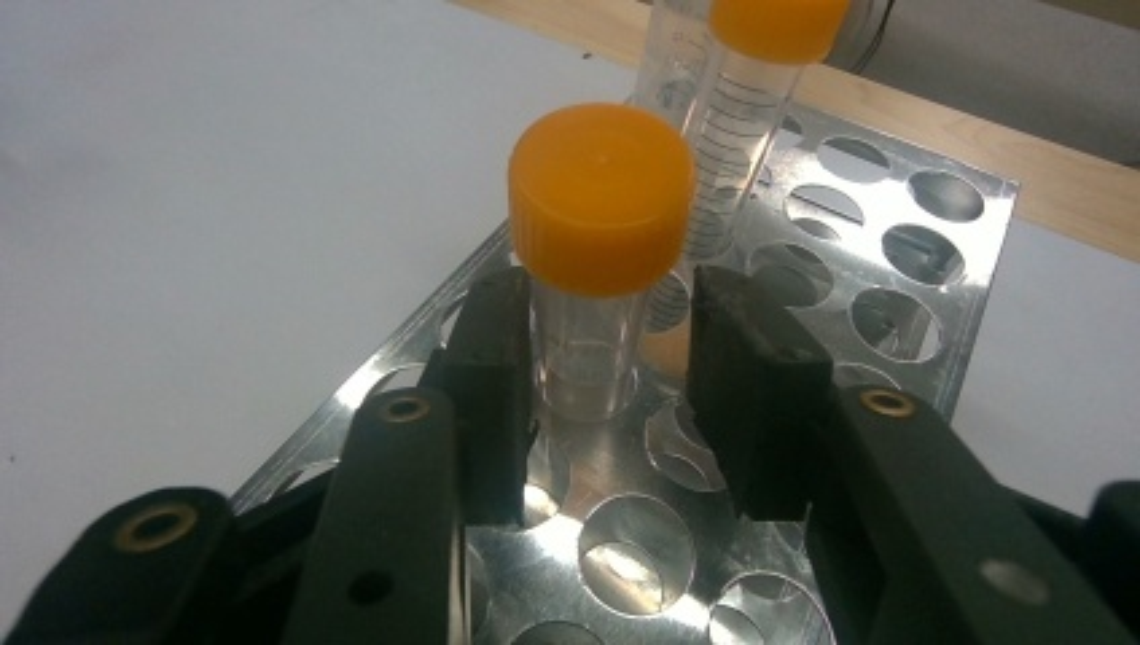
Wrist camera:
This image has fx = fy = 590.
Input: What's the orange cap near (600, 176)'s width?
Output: 1.9 centimetres
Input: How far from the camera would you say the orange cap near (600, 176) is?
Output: 6.0 centimetres
